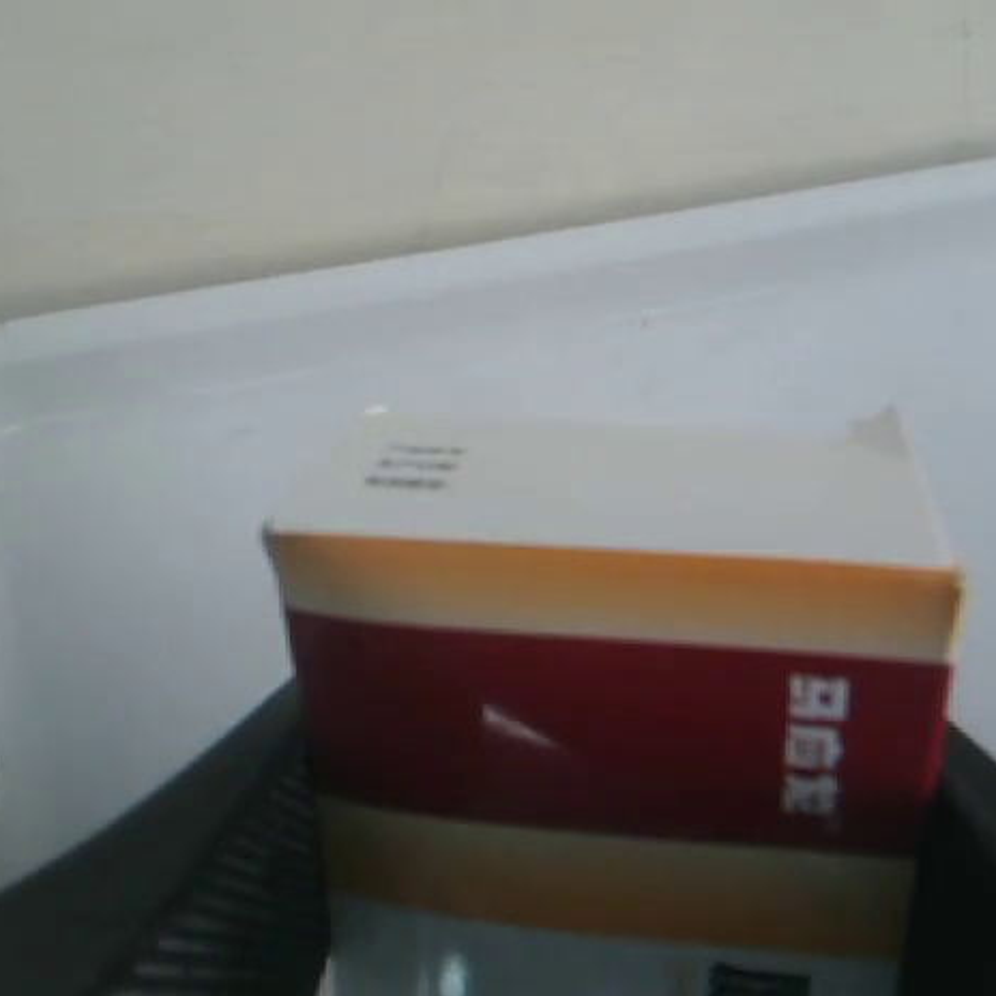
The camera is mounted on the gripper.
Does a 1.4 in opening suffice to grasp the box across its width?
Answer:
No.
